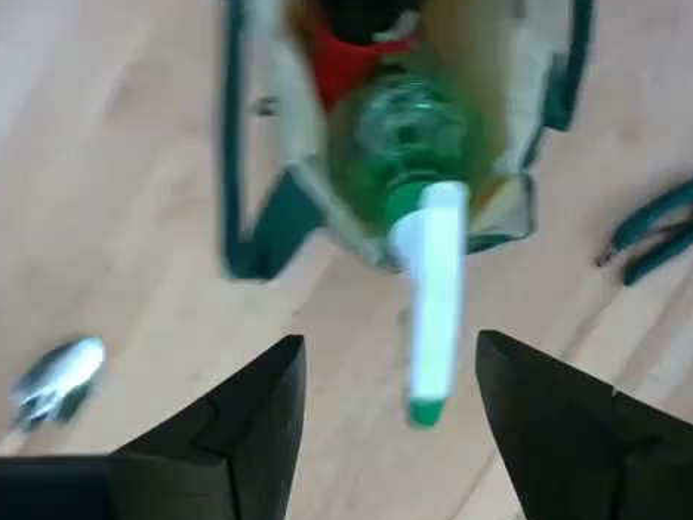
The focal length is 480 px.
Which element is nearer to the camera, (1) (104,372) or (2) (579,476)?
(2) (579,476)

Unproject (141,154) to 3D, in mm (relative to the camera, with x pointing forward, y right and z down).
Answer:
(327, -141, -72)

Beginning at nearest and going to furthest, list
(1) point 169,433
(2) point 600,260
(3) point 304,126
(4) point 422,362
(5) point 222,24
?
1. (1) point 169,433
2. (4) point 422,362
3. (3) point 304,126
4. (5) point 222,24
5. (2) point 600,260

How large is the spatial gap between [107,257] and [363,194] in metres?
0.211

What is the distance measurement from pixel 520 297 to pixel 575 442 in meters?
0.302

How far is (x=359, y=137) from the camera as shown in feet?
0.780

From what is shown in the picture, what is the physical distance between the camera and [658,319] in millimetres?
363

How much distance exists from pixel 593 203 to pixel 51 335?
401mm

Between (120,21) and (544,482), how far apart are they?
35.7cm

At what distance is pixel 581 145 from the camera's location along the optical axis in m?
0.345

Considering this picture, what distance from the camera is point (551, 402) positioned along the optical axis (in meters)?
0.074

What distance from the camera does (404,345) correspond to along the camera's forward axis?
354 mm

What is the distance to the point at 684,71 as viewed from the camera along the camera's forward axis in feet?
1.124

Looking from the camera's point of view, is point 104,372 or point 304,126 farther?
point 104,372

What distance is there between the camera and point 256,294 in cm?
34.3

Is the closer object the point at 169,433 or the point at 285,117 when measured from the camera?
the point at 169,433

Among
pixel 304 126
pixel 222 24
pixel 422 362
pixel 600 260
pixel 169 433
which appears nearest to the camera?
pixel 169 433

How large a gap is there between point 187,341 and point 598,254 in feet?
1.011

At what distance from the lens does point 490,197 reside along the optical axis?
0.201 metres

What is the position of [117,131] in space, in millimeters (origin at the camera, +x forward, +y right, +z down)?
(324, -156, -87)

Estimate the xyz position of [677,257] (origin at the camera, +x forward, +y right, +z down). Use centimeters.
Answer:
(35.8, 24.8, -0.2)

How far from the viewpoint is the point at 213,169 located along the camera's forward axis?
1.086ft

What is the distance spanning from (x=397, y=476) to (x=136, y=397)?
0.204 meters
